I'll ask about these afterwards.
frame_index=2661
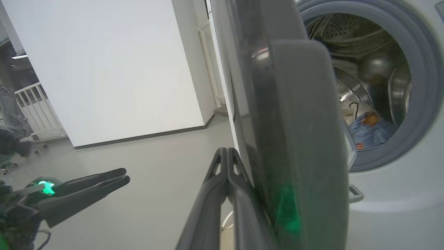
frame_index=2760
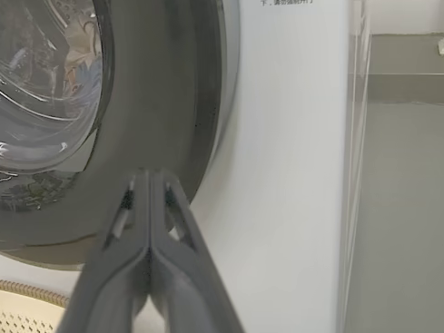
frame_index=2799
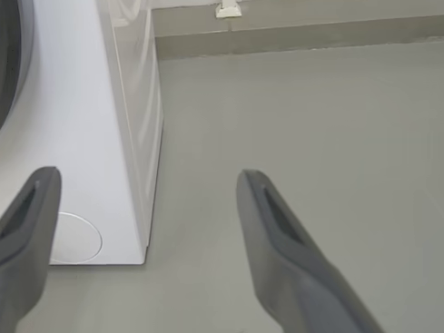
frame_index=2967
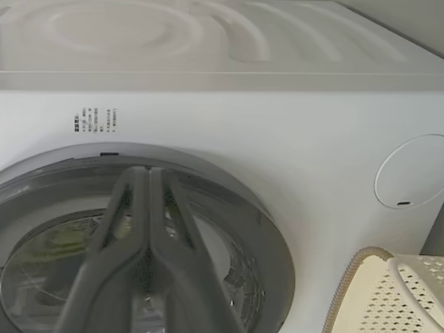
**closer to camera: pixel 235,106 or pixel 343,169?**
pixel 235,106

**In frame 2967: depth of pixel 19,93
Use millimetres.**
414

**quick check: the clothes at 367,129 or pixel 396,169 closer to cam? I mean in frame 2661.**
pixel 396,169

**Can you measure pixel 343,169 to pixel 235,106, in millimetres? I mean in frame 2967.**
167

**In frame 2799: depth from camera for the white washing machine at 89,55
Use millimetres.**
433

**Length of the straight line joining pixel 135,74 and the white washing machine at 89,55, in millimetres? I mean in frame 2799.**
152

